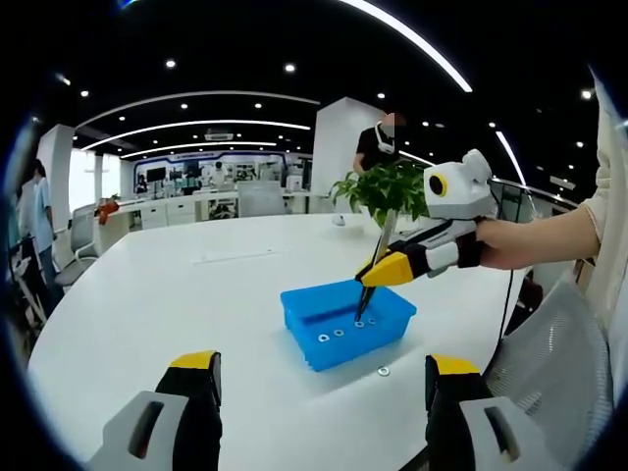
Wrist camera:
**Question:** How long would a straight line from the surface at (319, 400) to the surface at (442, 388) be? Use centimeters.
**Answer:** 16.4 cm.

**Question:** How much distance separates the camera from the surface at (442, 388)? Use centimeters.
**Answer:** 6.5 cm.

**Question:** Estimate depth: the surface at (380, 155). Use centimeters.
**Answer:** 155.6 cm.

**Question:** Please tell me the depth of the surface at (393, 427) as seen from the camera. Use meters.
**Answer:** 0.147 m.

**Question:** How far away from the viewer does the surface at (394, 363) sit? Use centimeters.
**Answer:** 23.7 cm.

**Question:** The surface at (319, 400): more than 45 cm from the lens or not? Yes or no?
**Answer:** No.

